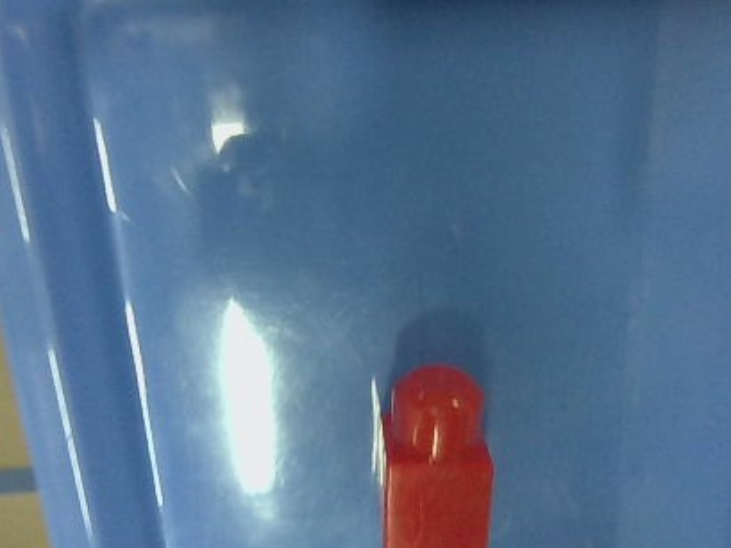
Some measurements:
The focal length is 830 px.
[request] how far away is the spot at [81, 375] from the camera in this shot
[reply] ~22.9 centimetres.
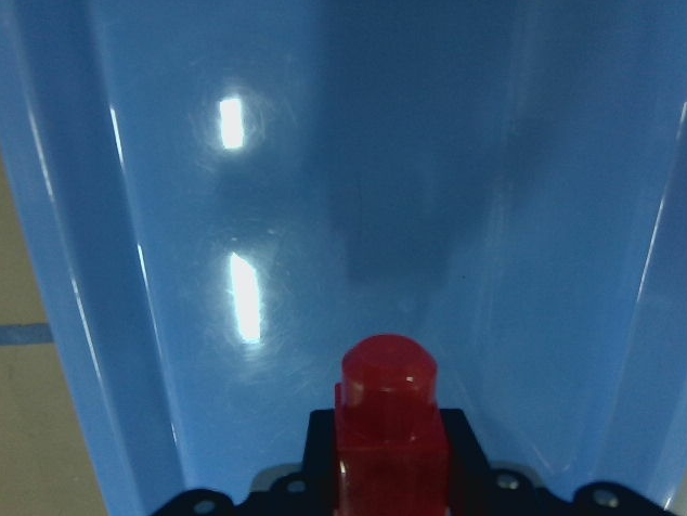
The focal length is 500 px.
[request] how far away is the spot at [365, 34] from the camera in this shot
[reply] ~17.2 centimetres.
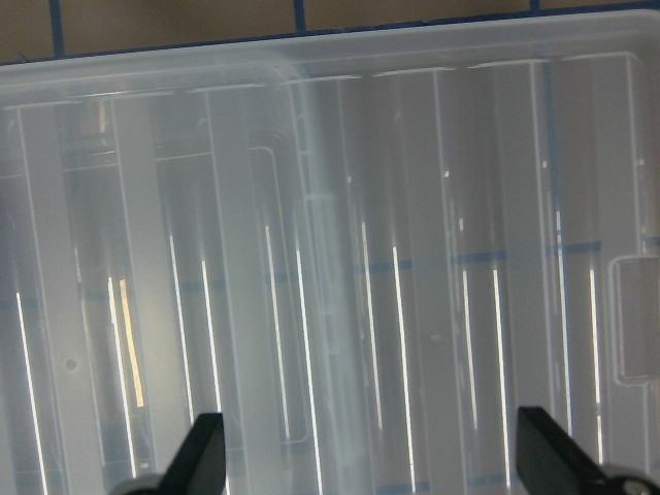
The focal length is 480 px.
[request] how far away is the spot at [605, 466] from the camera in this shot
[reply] ~30.9 centimetres.
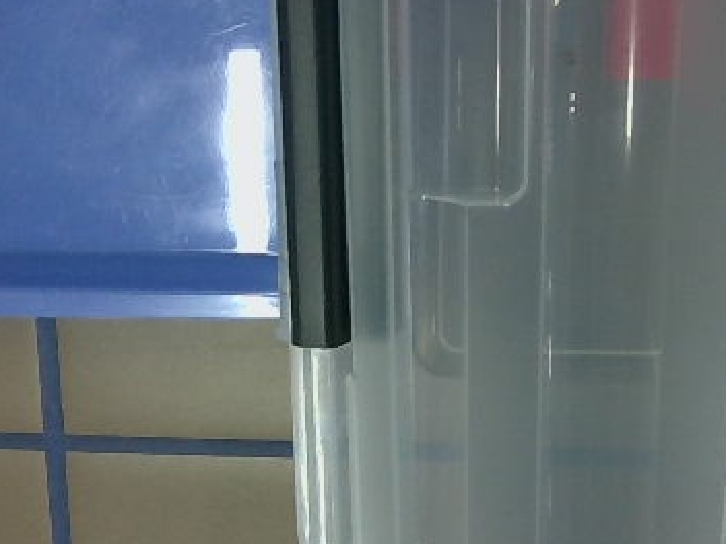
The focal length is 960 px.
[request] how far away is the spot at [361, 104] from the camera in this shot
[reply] ~28.1 centimetres.
